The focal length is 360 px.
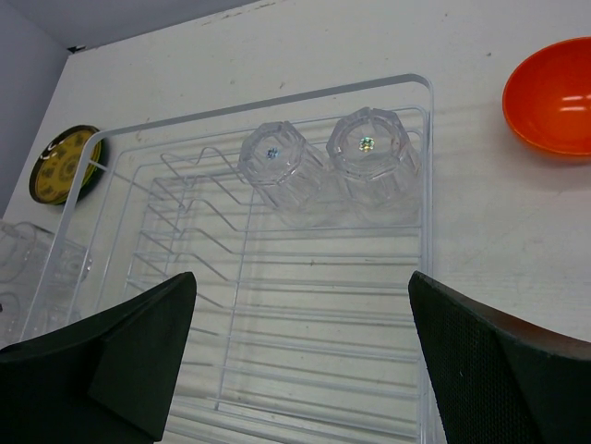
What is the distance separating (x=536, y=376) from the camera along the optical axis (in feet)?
0.231

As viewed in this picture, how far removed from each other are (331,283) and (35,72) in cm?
81.1

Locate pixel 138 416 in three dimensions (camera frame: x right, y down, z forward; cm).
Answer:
(-4.6, 5.2, 10.0)

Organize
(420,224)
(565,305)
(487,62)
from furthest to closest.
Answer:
(487,62) > (420,224) > (565,305)

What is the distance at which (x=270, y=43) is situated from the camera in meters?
0.538

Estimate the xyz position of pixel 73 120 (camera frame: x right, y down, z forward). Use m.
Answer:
(-0.436, -0.203, 0.682)

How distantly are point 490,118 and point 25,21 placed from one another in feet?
2.984

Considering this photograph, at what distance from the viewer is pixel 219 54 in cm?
57.7

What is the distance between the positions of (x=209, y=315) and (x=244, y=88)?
0.323 metres

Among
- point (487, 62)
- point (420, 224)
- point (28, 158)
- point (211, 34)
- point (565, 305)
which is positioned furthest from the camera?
point (28, 158)

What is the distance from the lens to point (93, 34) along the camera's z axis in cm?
76.1

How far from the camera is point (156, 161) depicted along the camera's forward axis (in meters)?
0.548

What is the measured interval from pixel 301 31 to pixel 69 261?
0.485m

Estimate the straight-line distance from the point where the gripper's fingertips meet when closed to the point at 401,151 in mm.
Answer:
166

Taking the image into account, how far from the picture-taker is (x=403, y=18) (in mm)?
456

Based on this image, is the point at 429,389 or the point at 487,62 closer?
the point at 429,389

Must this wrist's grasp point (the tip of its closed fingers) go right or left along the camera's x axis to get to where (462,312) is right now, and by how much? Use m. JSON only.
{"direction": "right", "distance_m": 0.047}

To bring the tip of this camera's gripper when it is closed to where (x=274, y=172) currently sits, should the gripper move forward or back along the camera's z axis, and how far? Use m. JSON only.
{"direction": "forward", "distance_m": 0.166}

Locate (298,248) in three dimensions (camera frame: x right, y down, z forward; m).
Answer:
(-0.005, 0.023, 0.404)

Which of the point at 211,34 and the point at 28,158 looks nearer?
the point at 211,34

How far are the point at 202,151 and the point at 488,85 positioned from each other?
35.7 cm

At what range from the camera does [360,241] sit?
0.378m

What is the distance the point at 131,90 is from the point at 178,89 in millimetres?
117

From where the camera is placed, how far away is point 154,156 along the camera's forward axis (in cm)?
55.4

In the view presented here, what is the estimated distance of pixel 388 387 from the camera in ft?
1.056

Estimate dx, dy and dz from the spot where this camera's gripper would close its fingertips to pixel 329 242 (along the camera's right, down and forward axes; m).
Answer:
(0.030, -0.002, 0.242)
